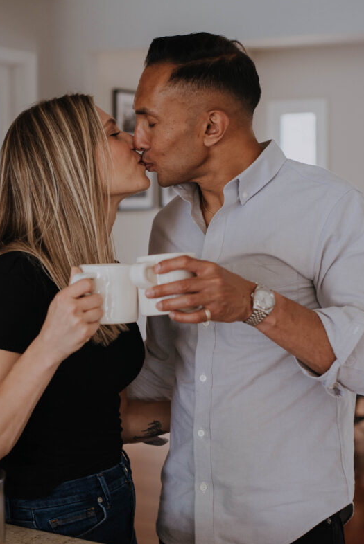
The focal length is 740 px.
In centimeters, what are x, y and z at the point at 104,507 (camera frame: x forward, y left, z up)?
(135, 14, -44)

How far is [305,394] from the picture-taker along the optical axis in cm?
146

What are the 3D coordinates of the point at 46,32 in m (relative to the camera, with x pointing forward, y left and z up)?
(4.70, 0.86, 1.52)

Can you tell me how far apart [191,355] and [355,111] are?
224 inches

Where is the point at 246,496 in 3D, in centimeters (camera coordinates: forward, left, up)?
(145, -13, -44)

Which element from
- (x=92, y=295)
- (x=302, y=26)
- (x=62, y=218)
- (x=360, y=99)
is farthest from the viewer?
(x=360, y=99)

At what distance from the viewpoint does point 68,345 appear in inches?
43.6

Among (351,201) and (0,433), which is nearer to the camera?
(0,433)

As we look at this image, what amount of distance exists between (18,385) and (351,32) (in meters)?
3.55

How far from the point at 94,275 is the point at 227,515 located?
619 millimetres

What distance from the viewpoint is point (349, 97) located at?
6.78 m

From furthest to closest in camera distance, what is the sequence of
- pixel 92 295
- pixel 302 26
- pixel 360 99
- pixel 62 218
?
pixel 360 99 → pixel 302 26 → pixel 62 218 → pixel 92 295

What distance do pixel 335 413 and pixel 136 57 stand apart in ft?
15.8

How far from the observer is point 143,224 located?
596cm

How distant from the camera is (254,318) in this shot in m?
1.20

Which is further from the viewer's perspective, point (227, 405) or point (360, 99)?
point (360, 99)

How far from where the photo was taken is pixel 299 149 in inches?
279

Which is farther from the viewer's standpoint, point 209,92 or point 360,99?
point 360,99

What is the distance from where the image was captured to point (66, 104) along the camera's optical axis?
1.48 meters

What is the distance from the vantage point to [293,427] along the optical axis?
1.45 meters

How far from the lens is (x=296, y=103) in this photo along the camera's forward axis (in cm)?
705

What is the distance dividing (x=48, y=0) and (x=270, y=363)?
3.92m

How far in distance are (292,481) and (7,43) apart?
3.59m
